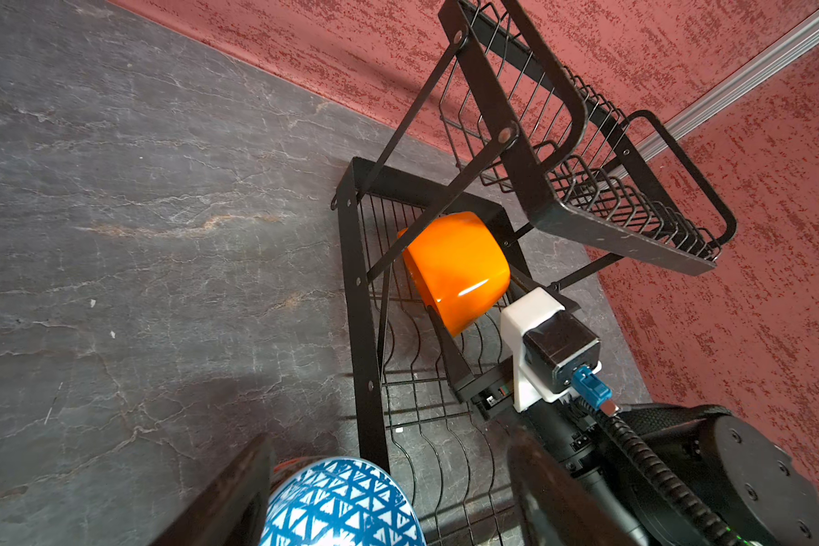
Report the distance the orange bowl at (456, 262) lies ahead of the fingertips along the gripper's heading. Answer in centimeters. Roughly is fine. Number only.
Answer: 19
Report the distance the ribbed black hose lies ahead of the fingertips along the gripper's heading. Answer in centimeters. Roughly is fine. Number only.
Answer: 3
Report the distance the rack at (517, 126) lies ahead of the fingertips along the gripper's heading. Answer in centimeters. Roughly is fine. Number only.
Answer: 12
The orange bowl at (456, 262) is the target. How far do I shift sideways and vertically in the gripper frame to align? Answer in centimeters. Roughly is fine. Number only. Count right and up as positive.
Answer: [6, -3]
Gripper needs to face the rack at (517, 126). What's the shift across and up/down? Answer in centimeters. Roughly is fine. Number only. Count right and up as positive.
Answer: [7, 8]
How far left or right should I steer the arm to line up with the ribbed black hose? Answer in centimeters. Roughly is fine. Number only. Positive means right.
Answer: 15
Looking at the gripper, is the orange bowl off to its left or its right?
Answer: right
